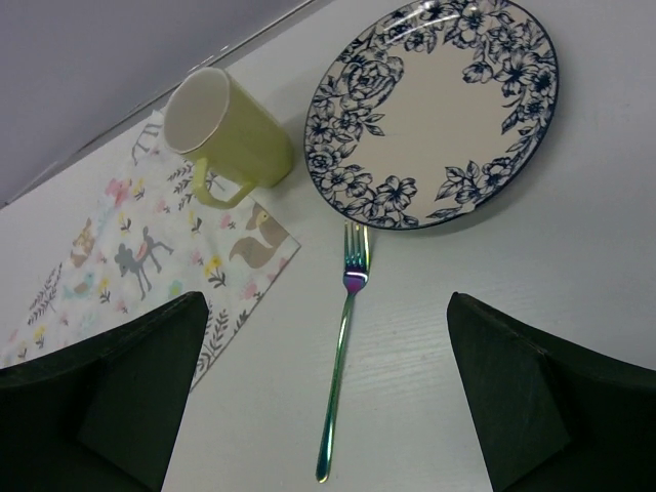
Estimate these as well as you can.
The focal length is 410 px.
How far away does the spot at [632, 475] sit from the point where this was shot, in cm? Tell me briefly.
Roughly 6.2 centimetres.

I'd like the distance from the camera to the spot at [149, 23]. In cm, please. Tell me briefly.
About 50.0 centimetres from the camera.

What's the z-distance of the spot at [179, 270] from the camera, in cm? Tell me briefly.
Around 46.0 centimetres.

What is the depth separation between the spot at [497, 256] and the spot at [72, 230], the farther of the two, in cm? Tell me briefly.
Just about 32.2 centimetres.

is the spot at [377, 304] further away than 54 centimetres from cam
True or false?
false

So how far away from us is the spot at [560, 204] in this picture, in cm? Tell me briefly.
The depth is 28.0 centimetres.

